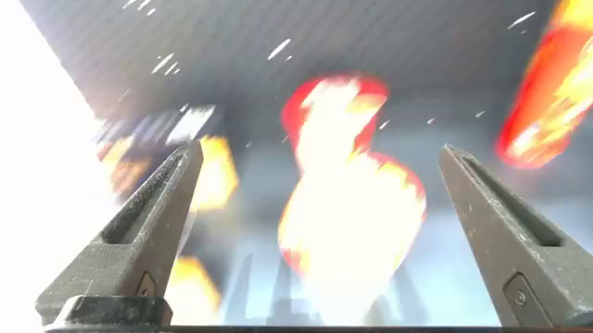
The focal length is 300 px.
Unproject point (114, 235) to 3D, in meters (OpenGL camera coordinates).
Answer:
(-0.044, -0.015, -0.073)

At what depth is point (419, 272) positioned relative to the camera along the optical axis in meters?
0.27

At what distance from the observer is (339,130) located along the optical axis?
27.5 cm

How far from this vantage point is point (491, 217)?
8.1cm

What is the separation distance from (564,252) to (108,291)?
0.318ft

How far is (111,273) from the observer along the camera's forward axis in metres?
0.06

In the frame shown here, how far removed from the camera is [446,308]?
25.0cm

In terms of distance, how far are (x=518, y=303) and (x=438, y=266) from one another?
0.733 ft

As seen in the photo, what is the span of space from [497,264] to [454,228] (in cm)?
24.8

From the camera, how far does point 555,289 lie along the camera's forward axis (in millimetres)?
60

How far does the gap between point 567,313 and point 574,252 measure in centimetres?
1.6

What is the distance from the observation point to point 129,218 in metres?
0.08

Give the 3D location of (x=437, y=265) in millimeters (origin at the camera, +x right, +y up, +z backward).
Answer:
(128, -86, -275)

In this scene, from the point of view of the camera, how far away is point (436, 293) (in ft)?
0.85

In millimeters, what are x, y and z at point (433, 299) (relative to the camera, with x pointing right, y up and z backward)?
(115, -108, -256)

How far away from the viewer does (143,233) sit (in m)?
0.07
